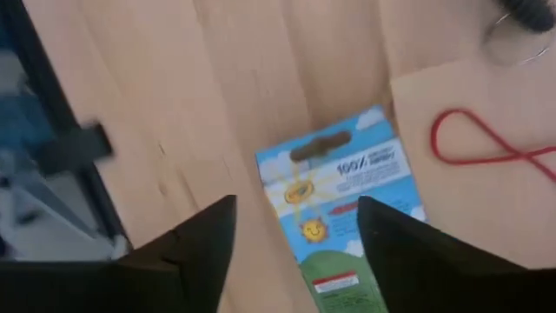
Which sits closer to the camera, the point at (94, 223) or the green-blue packet at pixel (348, 174), in this frame?
[A] the green-blue packet at pixel (348, 174)
[B] the point at (94, 223)
A
Could you estimate how far the point at (288, 136) is from the camera?
[A] 753 mm
[B] 166 mm
[C] 1605 mm
[D] 353 mm
B
How far into the scene is the point at (188, 254), counting from the camera?
[A] 62 mm
[B] 89 mm
[C] 43 mm
A
Along the viewing direction, how far away is the point at (169, 98)?
[A] 84 mm
[B] 171 mm
B
